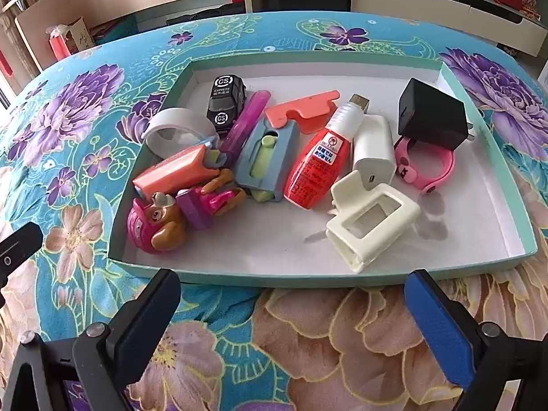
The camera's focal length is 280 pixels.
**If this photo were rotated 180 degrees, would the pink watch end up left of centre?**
yes

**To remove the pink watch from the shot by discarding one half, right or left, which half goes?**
right

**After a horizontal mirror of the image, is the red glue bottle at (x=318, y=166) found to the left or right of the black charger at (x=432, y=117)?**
right

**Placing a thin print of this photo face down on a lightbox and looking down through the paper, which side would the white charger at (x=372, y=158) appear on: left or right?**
left

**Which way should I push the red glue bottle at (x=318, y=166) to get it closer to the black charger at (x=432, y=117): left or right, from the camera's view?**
right

